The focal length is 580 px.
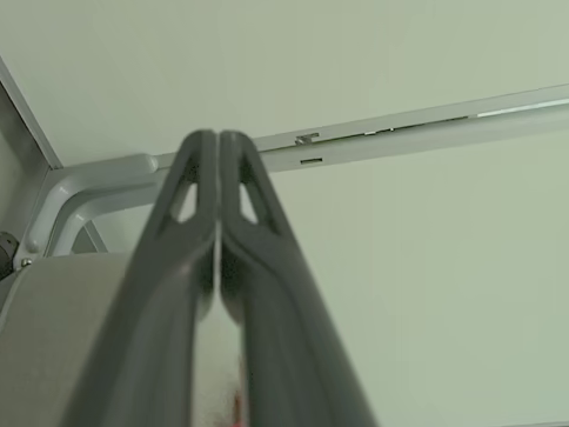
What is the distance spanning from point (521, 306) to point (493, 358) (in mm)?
178

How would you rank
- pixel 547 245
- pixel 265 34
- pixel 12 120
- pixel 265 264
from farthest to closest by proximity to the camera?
pixel 547 245, pixel 12 120, pixel 265 34, pixel 265 264

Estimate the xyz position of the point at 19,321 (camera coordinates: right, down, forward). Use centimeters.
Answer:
(-30.8, 12.8, 66.2)

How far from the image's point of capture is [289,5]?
73.0cm

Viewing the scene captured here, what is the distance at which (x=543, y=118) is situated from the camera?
2.915ft

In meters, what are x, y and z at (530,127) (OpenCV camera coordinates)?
(0.363, -0.130, 0.898)

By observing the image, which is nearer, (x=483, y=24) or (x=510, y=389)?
(x=483, y=24)

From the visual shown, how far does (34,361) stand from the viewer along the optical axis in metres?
0.621

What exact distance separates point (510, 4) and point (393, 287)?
0.582 metres

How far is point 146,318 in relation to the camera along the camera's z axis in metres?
0.070

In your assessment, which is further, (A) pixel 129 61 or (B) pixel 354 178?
(B) pixel 354 178

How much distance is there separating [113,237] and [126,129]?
0.243 m

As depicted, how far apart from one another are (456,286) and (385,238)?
0.653ft

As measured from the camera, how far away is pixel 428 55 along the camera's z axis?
2.620ft

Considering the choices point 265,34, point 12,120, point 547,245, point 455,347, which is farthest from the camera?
point 455,347

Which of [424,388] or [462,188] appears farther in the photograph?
[424,388]

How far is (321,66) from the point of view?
0.803 m

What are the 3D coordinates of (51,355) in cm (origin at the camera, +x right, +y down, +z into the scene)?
(-25.1, 15.5, 62.2)

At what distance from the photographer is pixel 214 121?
33.71 inches

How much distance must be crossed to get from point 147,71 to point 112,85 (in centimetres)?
5.9

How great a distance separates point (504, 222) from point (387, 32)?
0.439 m

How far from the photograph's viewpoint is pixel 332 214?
1.013 m

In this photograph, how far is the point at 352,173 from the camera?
95.0cm
